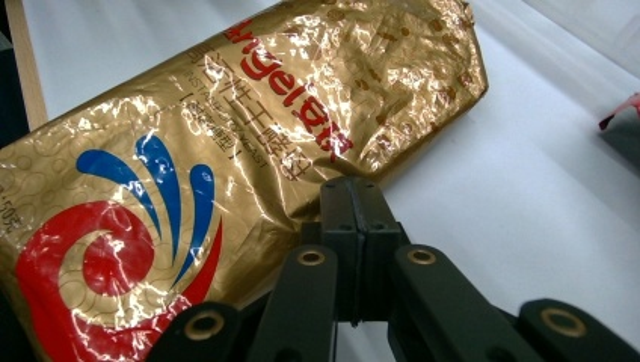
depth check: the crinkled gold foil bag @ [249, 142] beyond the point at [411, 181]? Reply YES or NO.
NO.

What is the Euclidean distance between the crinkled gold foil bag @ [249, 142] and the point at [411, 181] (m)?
0.061 m.

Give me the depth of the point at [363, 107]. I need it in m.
0.100 m.

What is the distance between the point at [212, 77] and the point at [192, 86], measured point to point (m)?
0.006 m.

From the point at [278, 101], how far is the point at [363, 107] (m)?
0.026 m.

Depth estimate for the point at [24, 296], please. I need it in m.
0.077 m.

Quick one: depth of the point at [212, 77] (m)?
0.096 m.

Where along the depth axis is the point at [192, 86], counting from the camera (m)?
0.094 m.

